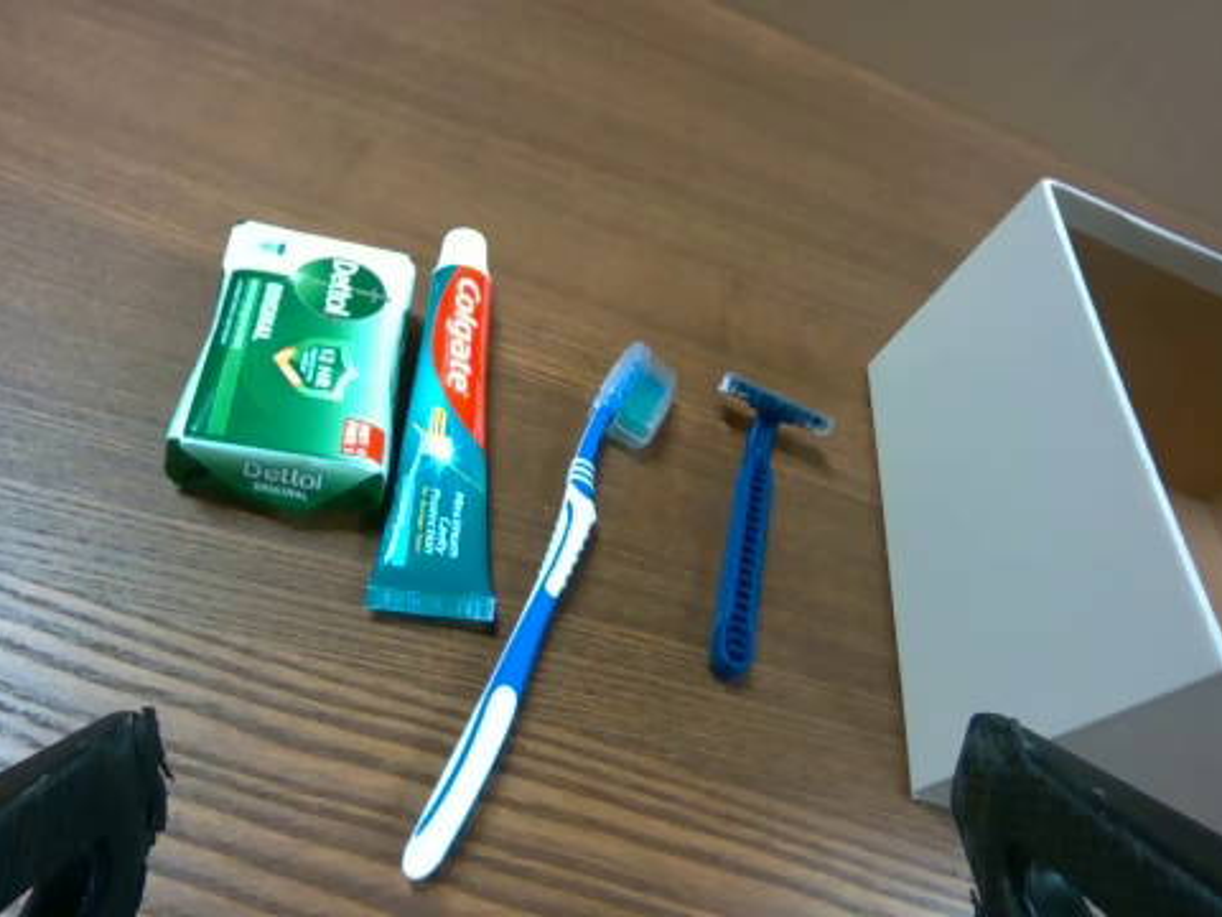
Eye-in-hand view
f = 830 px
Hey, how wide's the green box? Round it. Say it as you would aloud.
Five centimetres
